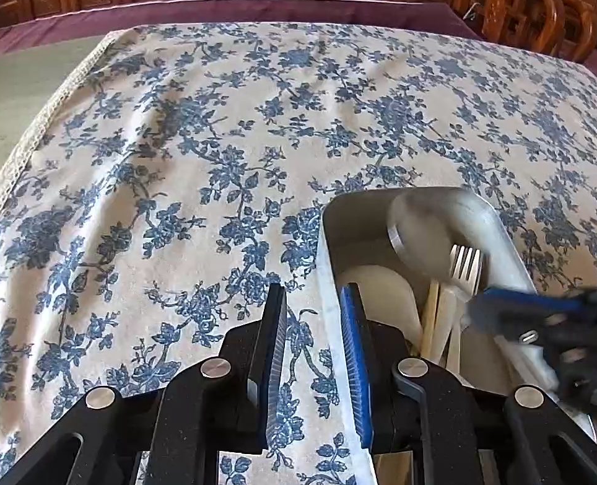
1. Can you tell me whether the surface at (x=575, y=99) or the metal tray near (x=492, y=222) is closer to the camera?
The metal tray near (x=492, y=222).
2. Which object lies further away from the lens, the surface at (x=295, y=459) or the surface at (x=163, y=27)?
The surface at (x=163, y=27).
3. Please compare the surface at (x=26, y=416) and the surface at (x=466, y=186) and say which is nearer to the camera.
The surface at (x=26, y=416).
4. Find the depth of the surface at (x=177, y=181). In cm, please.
31.8 cm.
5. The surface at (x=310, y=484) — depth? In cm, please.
17.8 cm.
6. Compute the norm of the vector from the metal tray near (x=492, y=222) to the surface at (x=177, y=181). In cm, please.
25.5 cm.
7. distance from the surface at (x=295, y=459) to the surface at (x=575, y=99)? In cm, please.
66.3 cm.
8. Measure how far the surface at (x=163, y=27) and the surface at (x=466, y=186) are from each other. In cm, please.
53.6 cm.
